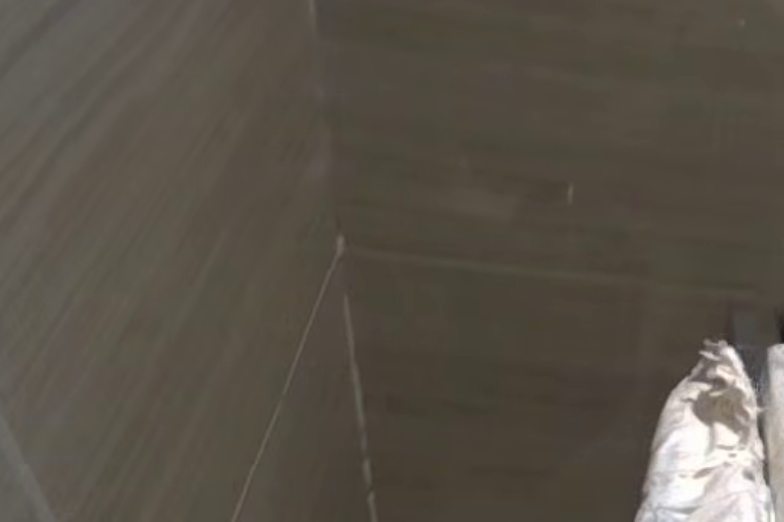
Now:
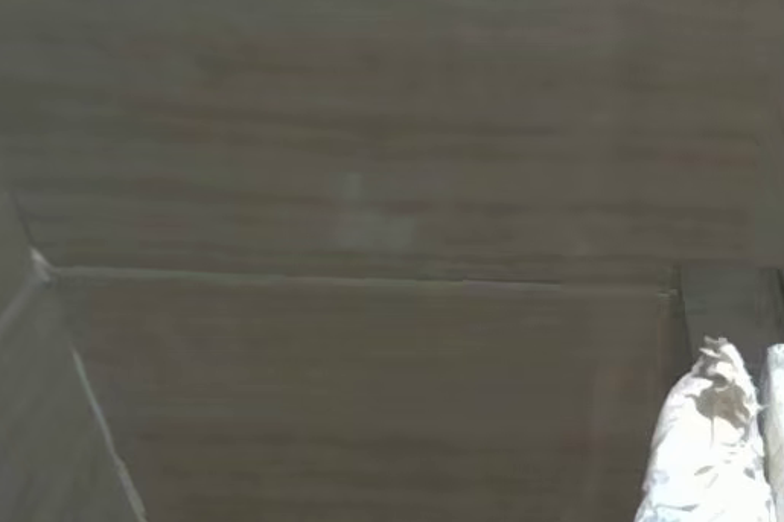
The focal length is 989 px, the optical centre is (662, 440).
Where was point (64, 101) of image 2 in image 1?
[371, 158]
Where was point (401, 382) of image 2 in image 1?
[537, 332]
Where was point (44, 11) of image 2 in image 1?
[372, 111]
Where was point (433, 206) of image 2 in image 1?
[573, 229]
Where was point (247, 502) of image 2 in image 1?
[425, 401]
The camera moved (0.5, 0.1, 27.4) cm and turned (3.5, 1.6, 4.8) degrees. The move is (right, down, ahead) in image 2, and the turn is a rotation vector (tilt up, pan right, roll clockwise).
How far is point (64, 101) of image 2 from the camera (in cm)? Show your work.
Match in image 1: (371, 158)
Lens distortion: too large to triangulate
Depth by eye ≈ 36.6 cm
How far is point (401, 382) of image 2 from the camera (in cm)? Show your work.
Match in image 1: (537, 332)
Lens distortion: small
With the camera's turn undone = (537, 332) rotated by (-3.5, -1.6, -4.8) degrees = (503, 404)
Disparity in x = 503 − 401 = 102 px
Pixels from centre = 503 − 662 = -159 px
Depth = (focal length × move right − pixels from centre × move ahead) ÷ disparity = (989 × 0.5 − (-159) × 27.4) ÷ 102 = (494.5 − (-4356.6)) ÷ 102 = 4851.1 ÷ 102 = 47.6 cm
